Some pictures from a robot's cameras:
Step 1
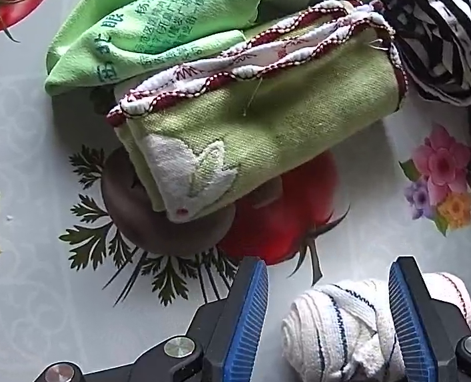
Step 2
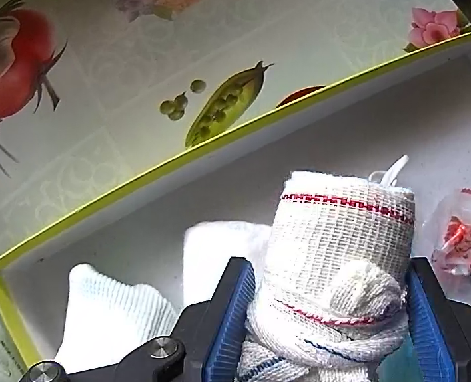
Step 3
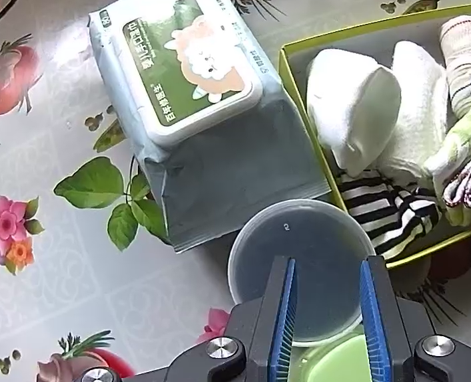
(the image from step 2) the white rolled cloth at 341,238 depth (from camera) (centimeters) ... 9.8
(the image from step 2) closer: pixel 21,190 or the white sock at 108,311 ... white sock at 108,311
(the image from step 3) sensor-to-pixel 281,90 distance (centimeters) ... 21.2
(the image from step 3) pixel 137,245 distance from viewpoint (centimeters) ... 25.6
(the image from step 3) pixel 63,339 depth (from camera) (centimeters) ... 24.3
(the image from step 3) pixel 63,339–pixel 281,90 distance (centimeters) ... 20.9
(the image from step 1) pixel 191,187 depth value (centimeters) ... 14.3
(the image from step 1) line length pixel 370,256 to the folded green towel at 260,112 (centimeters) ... 8.9
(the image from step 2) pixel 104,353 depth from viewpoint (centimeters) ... 13.2
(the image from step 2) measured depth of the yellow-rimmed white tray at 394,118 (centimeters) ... 20.0
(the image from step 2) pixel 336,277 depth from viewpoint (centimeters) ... 9.6
